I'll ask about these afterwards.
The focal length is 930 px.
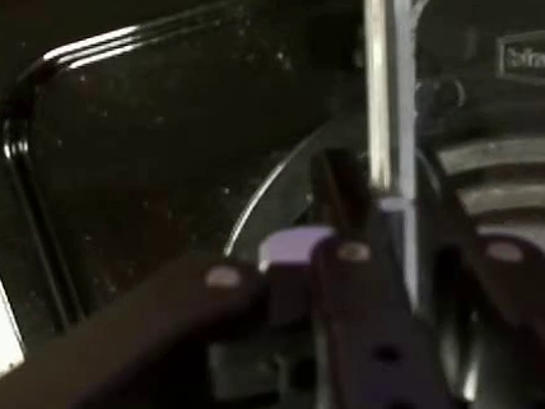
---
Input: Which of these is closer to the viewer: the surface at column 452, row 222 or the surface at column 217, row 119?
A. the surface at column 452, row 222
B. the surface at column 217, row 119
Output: A
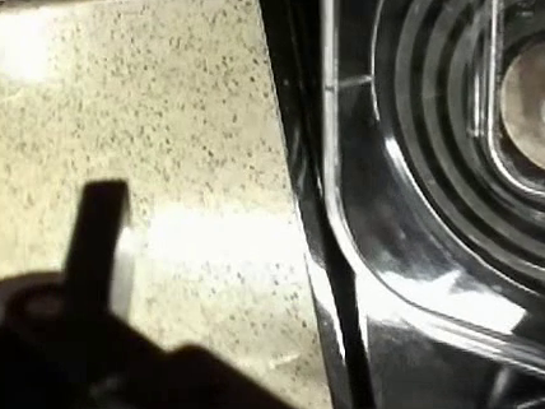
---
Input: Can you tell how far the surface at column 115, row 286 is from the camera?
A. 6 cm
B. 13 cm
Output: B
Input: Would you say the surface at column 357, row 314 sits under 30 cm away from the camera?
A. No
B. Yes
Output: A
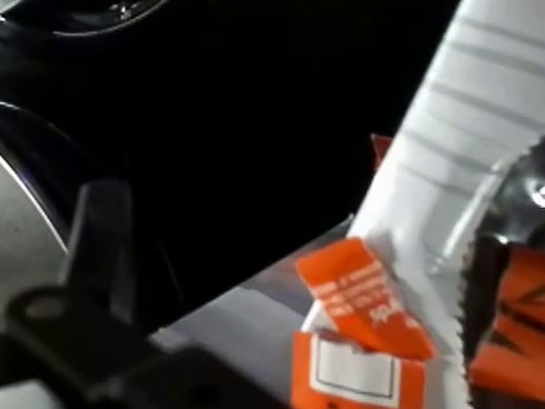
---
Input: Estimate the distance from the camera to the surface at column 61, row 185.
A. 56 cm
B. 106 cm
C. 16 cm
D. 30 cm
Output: D
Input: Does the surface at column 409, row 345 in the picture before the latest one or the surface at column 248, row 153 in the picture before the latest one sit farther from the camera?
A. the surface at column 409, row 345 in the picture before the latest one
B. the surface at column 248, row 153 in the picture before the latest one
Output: B
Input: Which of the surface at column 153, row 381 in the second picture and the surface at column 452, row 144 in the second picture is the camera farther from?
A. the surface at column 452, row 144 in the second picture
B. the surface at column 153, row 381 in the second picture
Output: A
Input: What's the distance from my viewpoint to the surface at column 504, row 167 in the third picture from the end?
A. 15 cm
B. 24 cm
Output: B
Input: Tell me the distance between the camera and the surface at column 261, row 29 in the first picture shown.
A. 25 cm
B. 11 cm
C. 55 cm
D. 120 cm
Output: A
